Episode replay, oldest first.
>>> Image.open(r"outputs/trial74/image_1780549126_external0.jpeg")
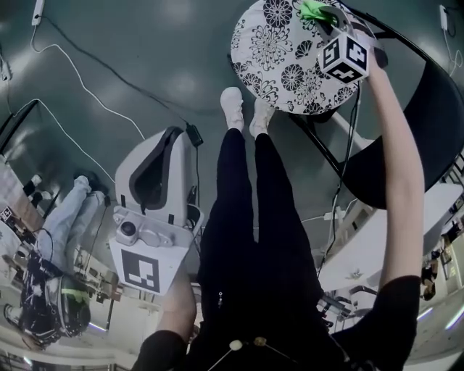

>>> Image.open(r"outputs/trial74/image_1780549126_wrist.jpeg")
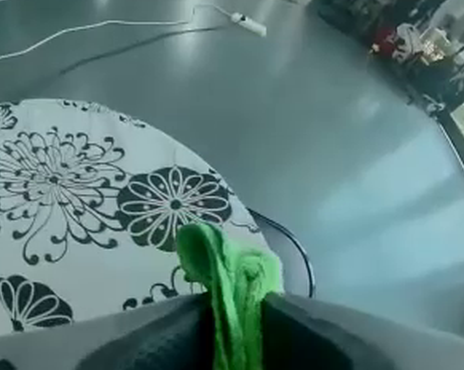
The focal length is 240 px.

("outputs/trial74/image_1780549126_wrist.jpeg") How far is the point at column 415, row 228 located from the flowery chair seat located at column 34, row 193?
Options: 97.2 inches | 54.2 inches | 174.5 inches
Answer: 54.2 inches
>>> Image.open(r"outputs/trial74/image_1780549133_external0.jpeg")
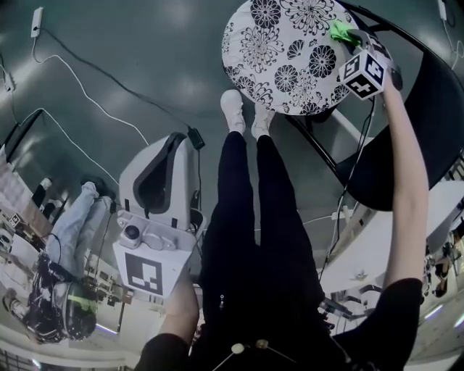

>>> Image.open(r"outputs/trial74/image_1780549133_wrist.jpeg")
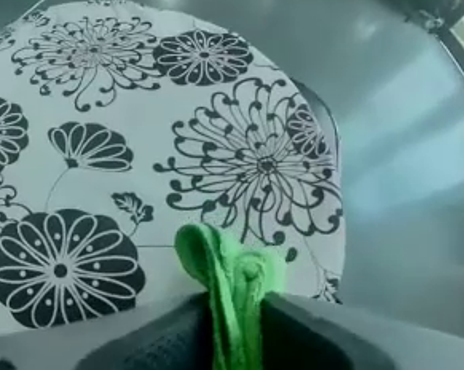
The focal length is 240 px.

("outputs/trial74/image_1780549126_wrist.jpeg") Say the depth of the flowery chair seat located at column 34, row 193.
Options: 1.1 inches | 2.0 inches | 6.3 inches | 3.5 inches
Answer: 6.3 inches
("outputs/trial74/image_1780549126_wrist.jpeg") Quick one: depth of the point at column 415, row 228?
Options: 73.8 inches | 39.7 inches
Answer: 39.7 inches
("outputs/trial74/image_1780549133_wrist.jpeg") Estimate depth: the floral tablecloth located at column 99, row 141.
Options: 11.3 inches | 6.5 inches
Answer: 6.5 inches
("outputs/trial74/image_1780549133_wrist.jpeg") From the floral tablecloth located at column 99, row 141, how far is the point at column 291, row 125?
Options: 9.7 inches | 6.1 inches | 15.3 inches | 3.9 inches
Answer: 6.1 inches
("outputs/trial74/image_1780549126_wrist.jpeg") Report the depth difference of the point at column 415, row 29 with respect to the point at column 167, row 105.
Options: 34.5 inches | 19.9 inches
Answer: 34.5 inches
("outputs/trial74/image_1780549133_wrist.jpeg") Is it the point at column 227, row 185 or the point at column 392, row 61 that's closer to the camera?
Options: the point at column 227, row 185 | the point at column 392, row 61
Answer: the point at column 227, row 185
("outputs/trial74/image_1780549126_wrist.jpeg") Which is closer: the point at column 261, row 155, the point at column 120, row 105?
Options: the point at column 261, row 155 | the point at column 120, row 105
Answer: the point at column 120, row 105
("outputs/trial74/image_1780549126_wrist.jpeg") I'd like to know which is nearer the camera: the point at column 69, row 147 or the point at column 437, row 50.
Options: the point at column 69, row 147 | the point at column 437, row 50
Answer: the point at column 69, row 147
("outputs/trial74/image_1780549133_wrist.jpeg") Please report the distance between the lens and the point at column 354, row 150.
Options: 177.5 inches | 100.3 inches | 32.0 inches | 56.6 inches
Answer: 32.0 inches
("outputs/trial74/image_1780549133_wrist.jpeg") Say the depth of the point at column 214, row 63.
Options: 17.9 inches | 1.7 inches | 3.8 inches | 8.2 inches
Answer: 8.2 inches
